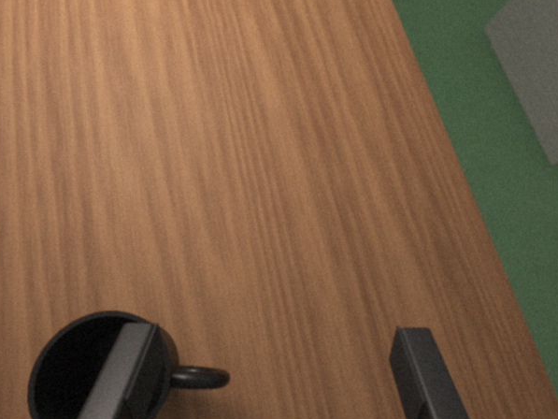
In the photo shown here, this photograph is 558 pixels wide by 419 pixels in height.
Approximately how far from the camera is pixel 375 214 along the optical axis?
1.247 feet

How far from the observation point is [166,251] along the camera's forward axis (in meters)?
0.326

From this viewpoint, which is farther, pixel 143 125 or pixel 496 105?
pixel 496 105

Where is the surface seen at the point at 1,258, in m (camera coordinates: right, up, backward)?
(-0.221, -0.039, -0.299)

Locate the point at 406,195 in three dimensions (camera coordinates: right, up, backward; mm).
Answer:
(138, 16, -396)

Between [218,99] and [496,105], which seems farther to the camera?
[496,105]

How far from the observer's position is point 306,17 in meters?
0.454

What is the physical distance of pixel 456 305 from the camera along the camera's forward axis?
364 millimetres

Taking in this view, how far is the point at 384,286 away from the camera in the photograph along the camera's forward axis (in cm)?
35.6

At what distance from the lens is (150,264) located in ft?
1.048

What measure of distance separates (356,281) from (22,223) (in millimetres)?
295

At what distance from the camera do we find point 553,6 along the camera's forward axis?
4.682 ft

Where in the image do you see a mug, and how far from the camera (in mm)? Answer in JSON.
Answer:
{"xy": [83, 362], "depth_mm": 273}

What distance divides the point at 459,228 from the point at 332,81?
21.9cm

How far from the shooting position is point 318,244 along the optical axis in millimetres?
356

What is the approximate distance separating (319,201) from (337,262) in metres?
0.064

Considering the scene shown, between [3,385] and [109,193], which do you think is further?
[109,193]

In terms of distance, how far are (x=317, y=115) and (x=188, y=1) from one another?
200 mm
